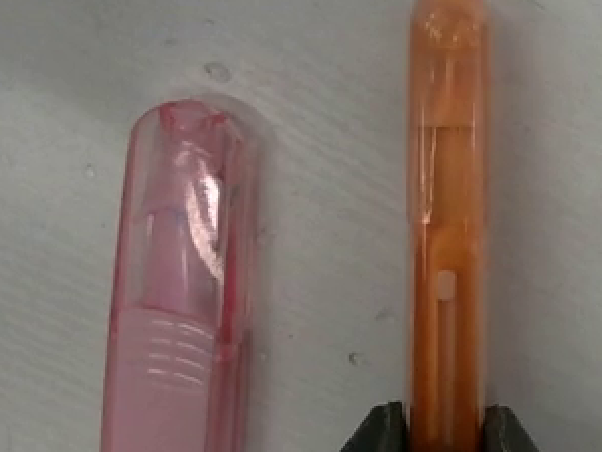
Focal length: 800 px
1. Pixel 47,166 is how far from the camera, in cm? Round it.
Around 16 cm
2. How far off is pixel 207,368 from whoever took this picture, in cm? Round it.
Around 15 cm
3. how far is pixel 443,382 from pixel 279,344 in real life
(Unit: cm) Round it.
Around 5 cm
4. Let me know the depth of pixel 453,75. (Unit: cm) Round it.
Around 12 cm
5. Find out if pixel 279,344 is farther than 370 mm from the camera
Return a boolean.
False
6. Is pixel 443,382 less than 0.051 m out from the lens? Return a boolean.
False
